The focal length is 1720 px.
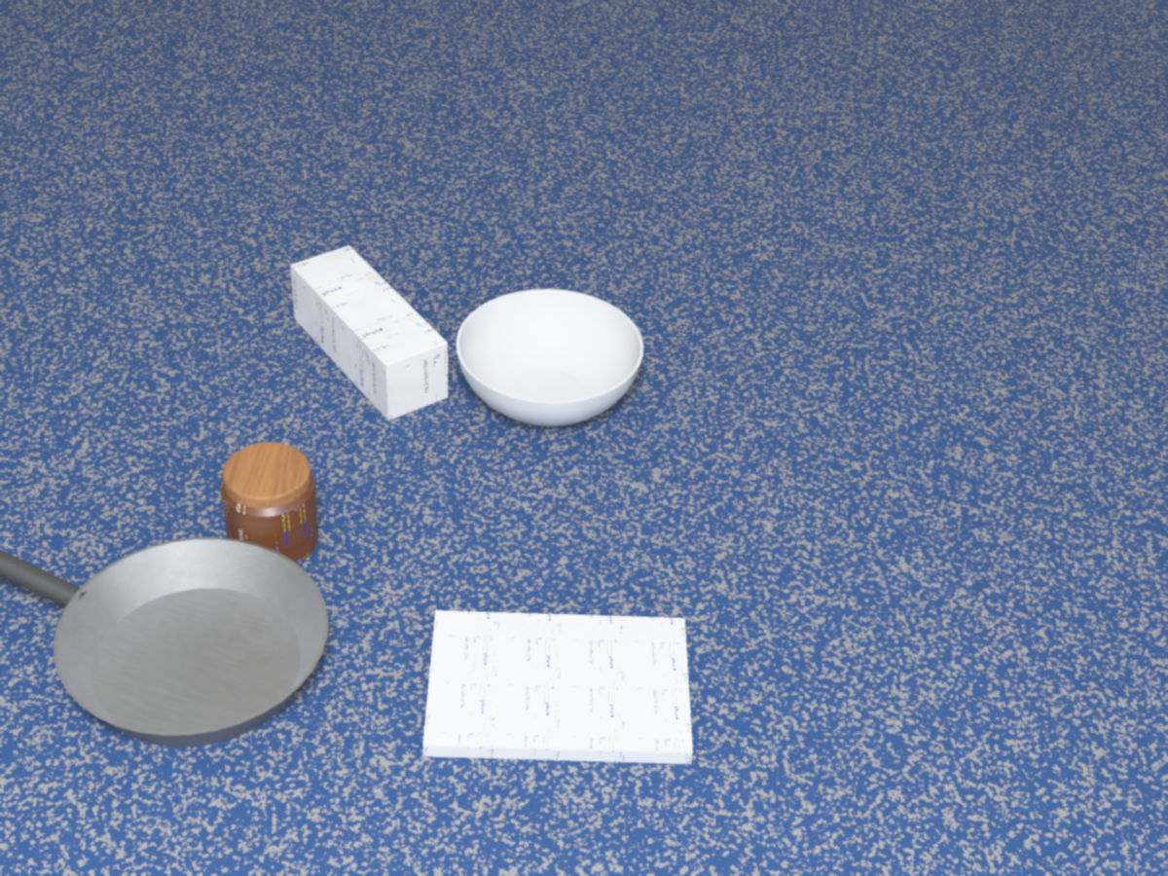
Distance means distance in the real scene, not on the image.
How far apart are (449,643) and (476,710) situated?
0.083 m

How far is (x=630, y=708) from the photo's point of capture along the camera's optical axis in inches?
60.17

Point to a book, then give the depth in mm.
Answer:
(559, 688), 1542 mm

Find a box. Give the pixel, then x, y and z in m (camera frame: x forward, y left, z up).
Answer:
(370, 332), at (1.829, 0.227, 0.112)

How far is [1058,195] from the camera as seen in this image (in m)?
2.240

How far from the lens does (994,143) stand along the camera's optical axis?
233.3 centimetres

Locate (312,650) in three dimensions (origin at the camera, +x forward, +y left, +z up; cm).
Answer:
(154.8, 24.4, -19.1)

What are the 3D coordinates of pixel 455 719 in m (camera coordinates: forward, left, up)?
(1.510, 0.113, -0.247)

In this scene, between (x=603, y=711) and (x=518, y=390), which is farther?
(x=518, y=390)

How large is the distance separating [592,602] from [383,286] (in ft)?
1.532

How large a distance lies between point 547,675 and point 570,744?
0.082 m

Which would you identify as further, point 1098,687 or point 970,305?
point 970,305

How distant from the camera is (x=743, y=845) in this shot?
4.725 feet

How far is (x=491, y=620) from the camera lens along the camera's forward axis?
1.602m

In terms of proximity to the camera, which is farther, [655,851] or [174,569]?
[174,569]

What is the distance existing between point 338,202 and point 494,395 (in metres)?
0.500

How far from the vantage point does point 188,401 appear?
1.848 m

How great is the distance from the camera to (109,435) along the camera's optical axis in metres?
1.800

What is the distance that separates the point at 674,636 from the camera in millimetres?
1597
